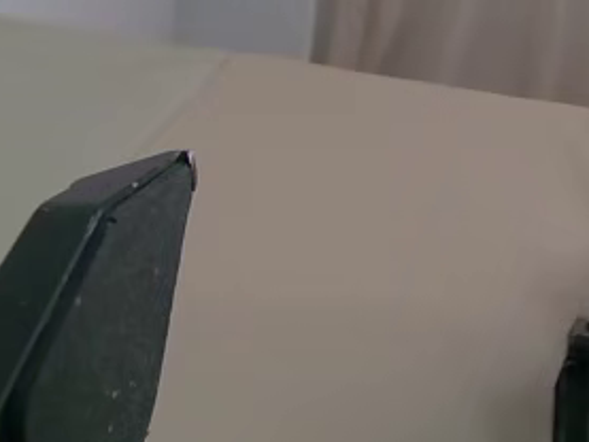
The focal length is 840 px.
farthest of the point at column 181, row 209 and the point at column 62, row 302 - the point at column 181, row 209
depth at the point at column 41, row 338 - 6.7cm
the point at column 583, row 147 depth from viewpoint - 61.2cm
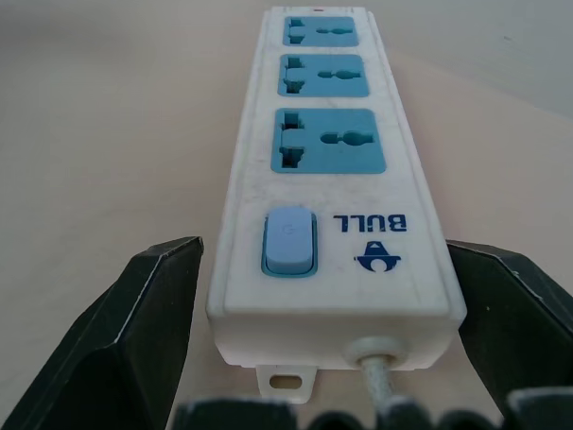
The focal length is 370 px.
farthest of the point at column 537, row 343 and the point at column 317, row 375 - the point at column 317, row 375
depth at the point at column 187, row 251 - 9.6cm
the point at column 302, row 289 depth from viewpoint - 7.7cm
